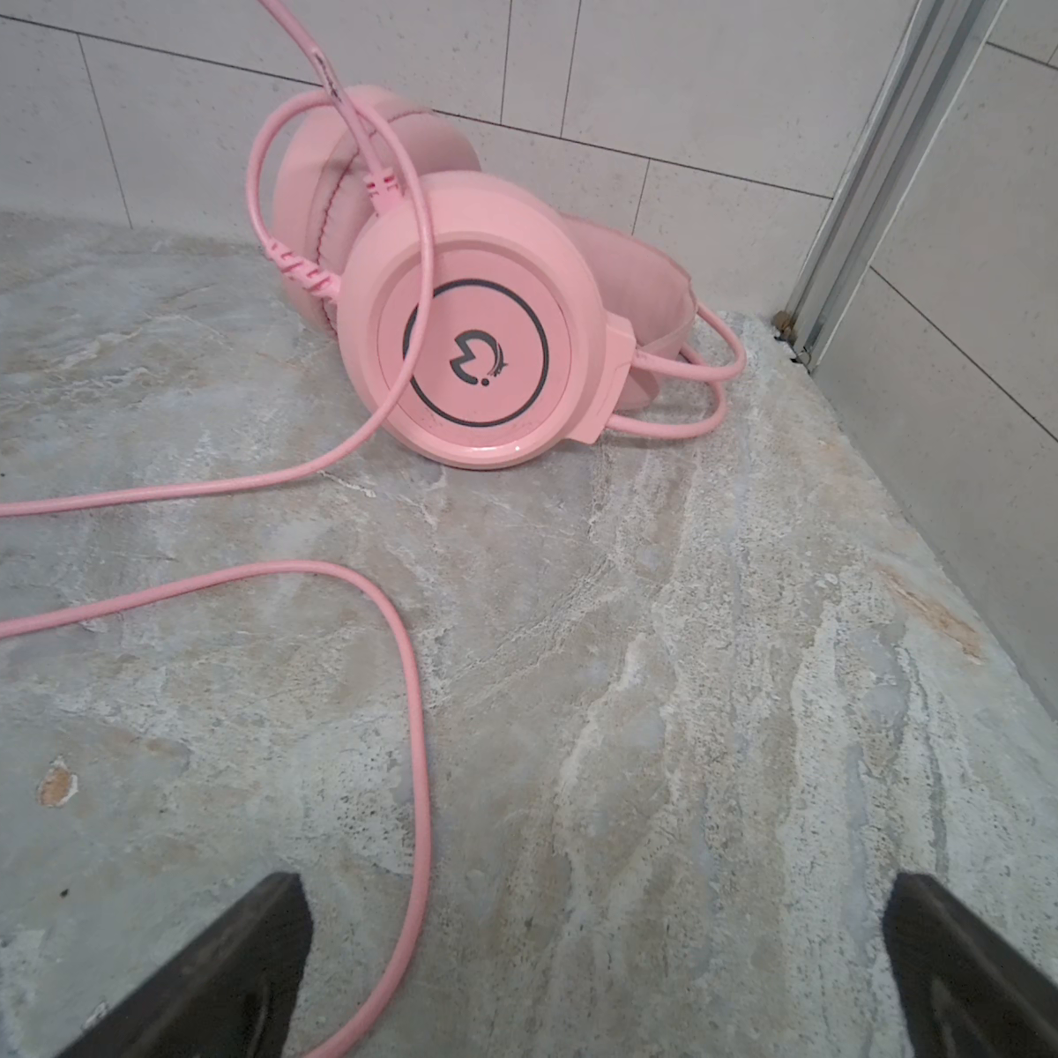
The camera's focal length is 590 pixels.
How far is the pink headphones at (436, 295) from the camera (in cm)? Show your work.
True size ≈ 8.9 cm
Edge pixels: (366, 403), (510, 184)
Apparent size = √((510 - 366)² + (403 - 184)²) = 262 px
Depth = focal length × true size / apparent size = 590 × 8.9 / 262 = 20.0 cm
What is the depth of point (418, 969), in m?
0.144
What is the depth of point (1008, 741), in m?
0.233
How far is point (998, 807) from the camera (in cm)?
21.2
